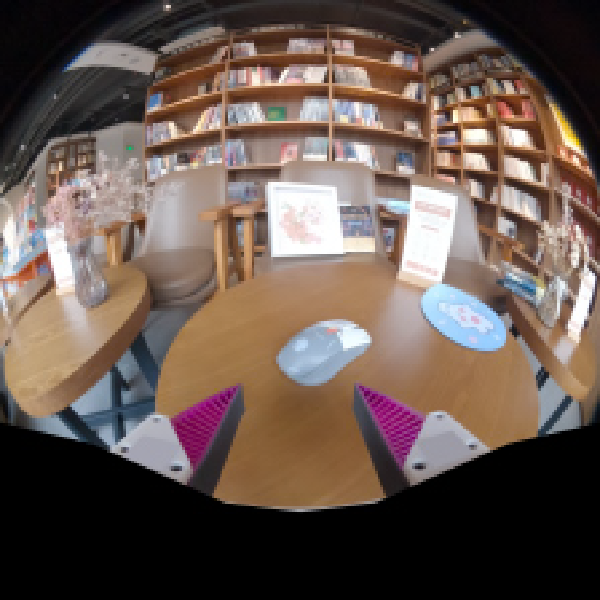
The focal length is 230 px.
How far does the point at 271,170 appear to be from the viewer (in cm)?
186.3

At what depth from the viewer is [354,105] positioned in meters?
1.327

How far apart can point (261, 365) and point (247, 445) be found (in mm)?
109

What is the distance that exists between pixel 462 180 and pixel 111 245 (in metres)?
3.570

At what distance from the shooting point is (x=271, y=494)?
14.2 cm

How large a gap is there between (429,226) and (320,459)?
18.22 inches

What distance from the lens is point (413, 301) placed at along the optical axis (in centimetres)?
42.0

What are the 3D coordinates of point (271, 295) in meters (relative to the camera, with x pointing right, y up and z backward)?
(-0.052, 0.006, -0.427)

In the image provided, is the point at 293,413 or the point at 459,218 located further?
the point at 459,218

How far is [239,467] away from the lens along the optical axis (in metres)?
0.163

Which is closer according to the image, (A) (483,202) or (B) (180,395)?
(B) (180,395)

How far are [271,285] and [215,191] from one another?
2.560 ft

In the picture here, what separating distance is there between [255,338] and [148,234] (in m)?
1.048

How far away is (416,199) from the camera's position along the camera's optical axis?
16.35 inches

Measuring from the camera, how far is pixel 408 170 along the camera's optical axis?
1.680 meters

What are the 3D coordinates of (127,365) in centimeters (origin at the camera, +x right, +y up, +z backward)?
(-81.5, -31.3, -84.2)

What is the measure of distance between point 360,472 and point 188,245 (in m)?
1.116

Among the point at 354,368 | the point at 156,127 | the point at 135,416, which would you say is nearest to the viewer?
the point at 354,368

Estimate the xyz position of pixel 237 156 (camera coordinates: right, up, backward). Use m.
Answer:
(-0.518, 1.168, -1.618)

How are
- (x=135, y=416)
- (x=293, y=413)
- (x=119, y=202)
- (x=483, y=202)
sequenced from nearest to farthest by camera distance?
(x=293, y=413)
(x=119, y=202)
(x=135, y=416)
(x=483, y=202)

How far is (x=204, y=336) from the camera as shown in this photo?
32.1 cm

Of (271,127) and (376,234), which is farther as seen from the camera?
(271,127)

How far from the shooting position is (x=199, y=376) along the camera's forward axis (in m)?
0.255
